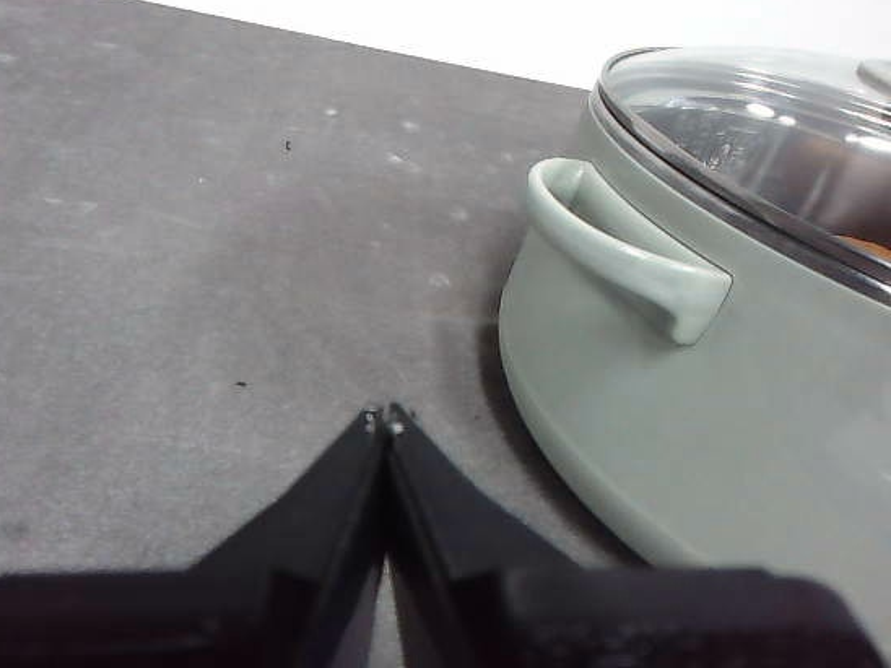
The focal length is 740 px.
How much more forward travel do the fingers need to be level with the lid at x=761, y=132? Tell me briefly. Around 22.6cm to go.
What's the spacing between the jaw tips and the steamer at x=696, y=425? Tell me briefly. 14.9cm in a straight line.
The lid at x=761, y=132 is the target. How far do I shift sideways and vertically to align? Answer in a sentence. The offset is 17.3cm to the right and 1.6cm up.
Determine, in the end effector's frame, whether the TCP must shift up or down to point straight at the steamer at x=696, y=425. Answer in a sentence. In the gripper's frame, the vertical direction toward the steamer at x=696, y=425 is down.
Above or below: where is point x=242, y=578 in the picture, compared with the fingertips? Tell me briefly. Point x=242, y=578 appears below the fingertips in the picture.
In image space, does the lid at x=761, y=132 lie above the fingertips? Yes.
